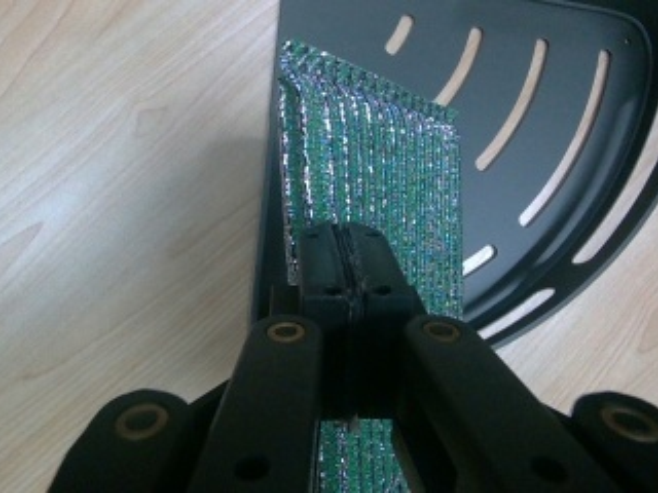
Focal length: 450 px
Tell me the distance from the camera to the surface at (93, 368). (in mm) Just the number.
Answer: 211
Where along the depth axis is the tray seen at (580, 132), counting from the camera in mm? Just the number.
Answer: 268
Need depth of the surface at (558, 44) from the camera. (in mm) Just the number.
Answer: 265
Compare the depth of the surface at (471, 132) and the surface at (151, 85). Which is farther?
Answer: surface at (471, 132)
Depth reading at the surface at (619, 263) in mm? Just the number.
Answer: 272
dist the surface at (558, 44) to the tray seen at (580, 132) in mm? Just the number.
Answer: 52
